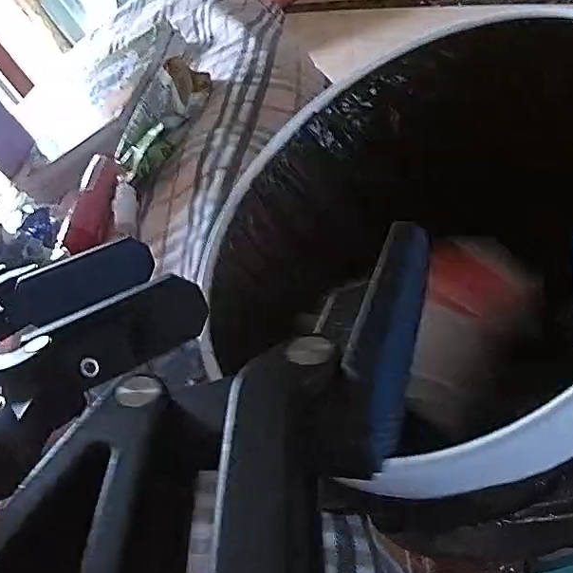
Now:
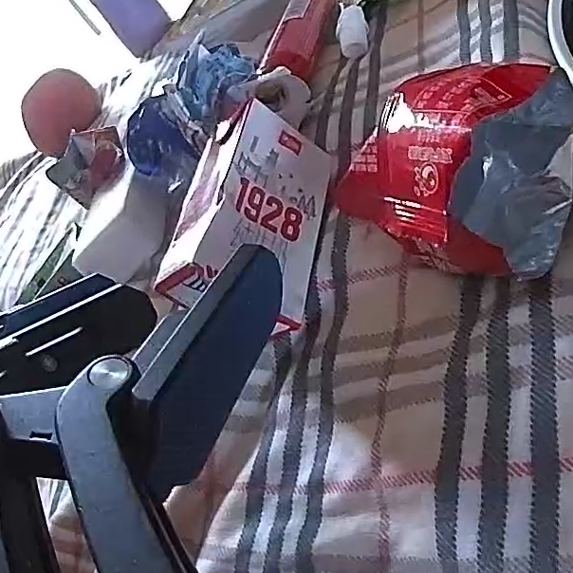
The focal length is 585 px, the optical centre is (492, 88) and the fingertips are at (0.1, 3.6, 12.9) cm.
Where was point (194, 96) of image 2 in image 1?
[23, 247]
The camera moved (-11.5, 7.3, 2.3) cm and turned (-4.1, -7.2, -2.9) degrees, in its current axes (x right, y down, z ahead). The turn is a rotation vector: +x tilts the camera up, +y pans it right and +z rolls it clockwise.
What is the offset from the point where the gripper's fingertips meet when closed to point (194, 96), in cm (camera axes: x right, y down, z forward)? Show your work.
In image 1: (23, 247)
Lens distortion: too large to triangulate
Depth by eye ≈ 25.2 cm
Right of the camera ≈ -14.1 cm
Down from the camera ≈ 0.4 cm
From the fingertips = (right, down, depth) - fingertips = (-14.1, 0.4, 25.2) - (0.1, 3.6, 12.9) = (-14.2, -3.2, 12.3) cm
Would the fingertips close on that exact spot? no
